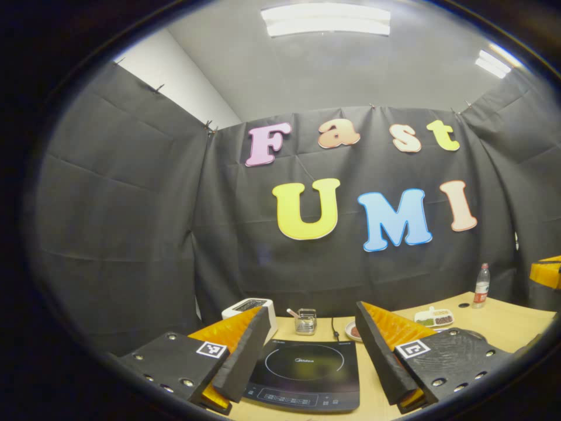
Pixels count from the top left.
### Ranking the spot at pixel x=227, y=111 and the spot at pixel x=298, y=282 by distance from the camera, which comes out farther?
spot at pixel x=227, y=111

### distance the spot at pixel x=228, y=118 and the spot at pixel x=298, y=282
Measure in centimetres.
250.4

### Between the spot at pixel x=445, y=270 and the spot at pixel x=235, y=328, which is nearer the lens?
spot at pixel x=235, y=328

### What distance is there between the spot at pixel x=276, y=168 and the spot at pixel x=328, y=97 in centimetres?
192.9

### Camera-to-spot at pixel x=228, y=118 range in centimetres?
230.0

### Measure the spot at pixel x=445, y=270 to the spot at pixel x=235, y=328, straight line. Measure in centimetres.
102.9

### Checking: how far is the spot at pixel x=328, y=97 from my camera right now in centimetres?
209.7

